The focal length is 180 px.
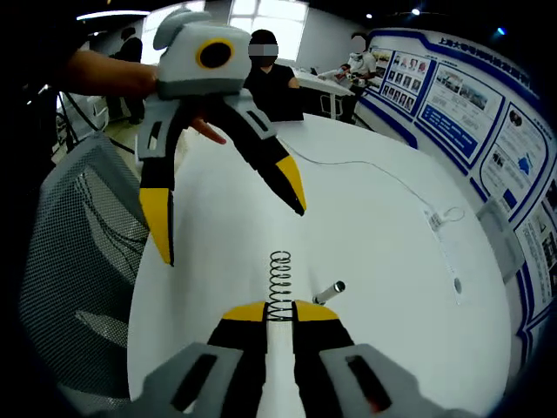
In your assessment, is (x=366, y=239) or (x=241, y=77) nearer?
(x=241, y=77)

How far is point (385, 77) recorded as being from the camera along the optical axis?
232.6 cm

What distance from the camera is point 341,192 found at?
34.9 centimetres

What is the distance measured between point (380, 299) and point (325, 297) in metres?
0.104

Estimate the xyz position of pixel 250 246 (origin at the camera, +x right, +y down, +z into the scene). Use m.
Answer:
(-0.042, 0.042, 0.237)

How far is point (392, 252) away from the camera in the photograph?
0.903 feet

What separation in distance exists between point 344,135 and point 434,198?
0.382 meters

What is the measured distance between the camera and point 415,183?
0.472m

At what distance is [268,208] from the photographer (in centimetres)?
28.6

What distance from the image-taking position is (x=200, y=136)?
1.310 ft

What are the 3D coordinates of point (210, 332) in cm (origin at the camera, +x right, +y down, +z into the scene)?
(-7.7, 12.6, 15.8)

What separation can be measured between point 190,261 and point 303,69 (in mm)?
3791

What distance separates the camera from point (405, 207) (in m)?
0.368

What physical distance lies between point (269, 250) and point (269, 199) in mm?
93

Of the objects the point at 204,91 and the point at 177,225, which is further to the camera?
the point at 177,225

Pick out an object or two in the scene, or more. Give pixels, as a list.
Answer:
- spring (279, 278)

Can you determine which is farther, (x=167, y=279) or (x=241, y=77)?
(x=167, y=279)

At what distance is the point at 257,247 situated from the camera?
0.238 m
